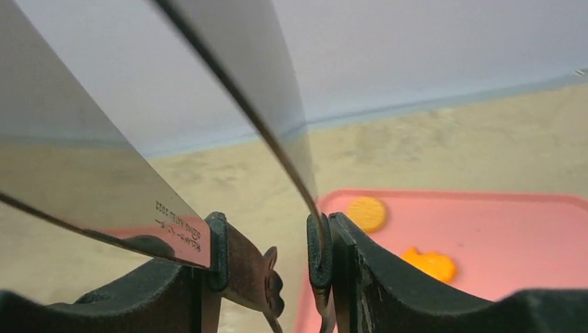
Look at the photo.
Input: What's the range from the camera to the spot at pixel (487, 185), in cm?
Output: 48.3 cm
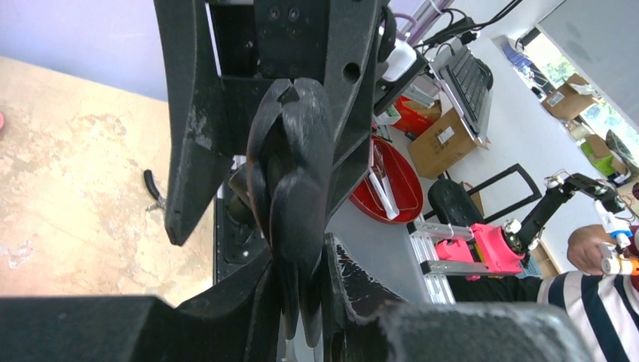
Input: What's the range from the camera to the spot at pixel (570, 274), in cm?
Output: 87.1 cm
